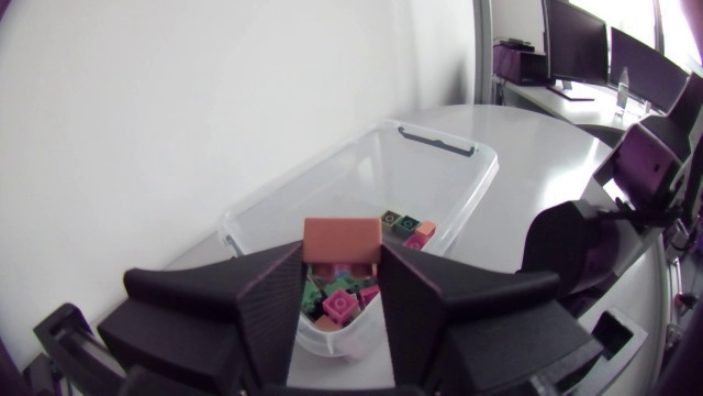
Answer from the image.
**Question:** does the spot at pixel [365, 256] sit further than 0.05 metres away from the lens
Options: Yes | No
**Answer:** Yes

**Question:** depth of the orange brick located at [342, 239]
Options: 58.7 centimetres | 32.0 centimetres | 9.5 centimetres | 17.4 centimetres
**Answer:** 9.5 centimetres

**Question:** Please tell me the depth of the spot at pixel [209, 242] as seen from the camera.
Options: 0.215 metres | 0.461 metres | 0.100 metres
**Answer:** 0.461 metres

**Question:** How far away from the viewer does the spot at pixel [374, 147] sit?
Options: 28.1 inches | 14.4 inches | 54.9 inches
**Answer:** 14.4 inches

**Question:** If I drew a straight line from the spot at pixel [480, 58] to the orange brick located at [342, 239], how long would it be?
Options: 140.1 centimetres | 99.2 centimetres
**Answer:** 99.2 centimetres

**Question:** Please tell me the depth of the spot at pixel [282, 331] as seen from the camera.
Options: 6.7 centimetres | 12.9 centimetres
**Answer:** 6.7 centimetres

